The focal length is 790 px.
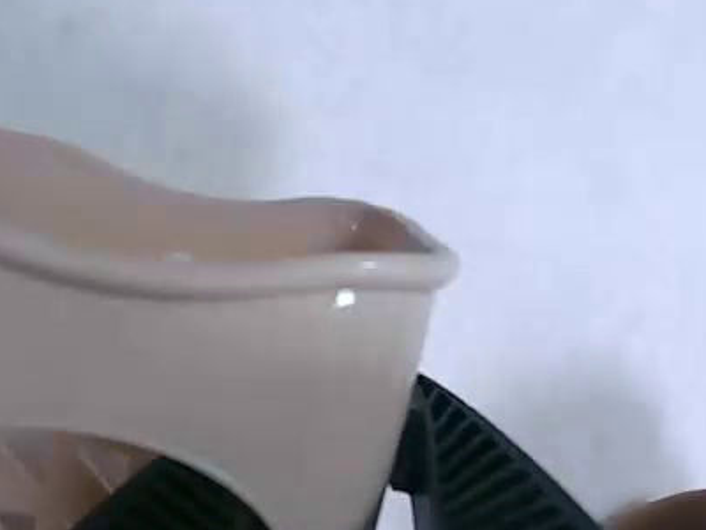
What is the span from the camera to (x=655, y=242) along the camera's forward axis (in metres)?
0.201

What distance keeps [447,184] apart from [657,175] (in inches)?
2.13

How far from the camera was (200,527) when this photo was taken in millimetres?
116

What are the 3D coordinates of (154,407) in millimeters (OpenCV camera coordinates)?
(-30, 21, 120)

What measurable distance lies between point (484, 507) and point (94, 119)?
135mm

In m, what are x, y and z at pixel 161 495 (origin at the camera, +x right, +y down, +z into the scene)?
(-0.029, 0.035, 0.122)

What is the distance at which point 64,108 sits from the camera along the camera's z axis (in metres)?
0.197

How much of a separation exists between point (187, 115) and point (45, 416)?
0.326 feet

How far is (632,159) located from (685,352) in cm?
5.1

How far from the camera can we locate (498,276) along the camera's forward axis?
0.200m

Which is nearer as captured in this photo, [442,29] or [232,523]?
[232,523]

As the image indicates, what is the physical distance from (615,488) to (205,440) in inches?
4.78

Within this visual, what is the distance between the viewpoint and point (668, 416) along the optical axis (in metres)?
0.201

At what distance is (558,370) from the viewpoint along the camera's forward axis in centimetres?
20.0

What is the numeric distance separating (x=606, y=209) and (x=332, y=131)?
7.2cm

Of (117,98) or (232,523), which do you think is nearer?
(232,523)

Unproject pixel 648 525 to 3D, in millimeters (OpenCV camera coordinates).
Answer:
(73, 64, 195)

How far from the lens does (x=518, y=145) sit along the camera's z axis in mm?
201

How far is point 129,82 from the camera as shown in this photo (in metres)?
0.198

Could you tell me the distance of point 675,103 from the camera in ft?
0.661
